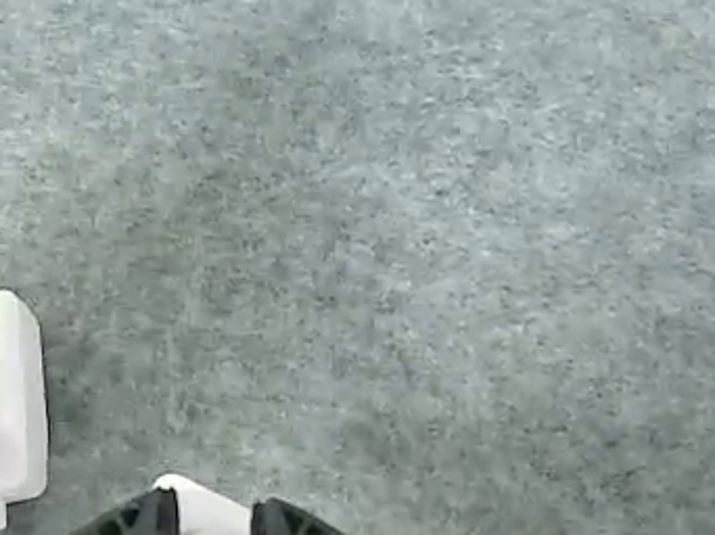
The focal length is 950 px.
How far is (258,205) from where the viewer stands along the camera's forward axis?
10.32 inches

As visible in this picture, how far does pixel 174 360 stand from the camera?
0.241 meters

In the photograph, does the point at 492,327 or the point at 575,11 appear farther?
the point at 575,11

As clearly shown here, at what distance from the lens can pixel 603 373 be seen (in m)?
0.243

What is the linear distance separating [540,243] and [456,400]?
0.163 ft

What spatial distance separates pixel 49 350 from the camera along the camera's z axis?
242 millimetres

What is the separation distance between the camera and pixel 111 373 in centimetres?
23.9

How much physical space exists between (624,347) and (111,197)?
14.2 centimetres

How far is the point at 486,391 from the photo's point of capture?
24.0 centimetres

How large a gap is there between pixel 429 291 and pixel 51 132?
119 millimetres

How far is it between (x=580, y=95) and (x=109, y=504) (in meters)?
0.170

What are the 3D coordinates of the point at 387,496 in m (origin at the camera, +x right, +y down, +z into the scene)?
(0.007, 0.055, 0.227)

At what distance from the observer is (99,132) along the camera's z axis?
0.893 ft

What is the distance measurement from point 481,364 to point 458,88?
0.084 metres

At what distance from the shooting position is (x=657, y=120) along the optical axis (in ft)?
0.904

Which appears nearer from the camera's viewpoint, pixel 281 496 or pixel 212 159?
pixel 281 496

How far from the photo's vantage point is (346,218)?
0.261 m

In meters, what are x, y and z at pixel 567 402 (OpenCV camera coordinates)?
(0.051, 0.033, 0.239)

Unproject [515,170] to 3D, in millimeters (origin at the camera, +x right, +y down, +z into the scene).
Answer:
(42, -26, 269)

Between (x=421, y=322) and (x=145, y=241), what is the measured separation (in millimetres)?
78

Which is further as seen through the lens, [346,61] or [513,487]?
[346,61]
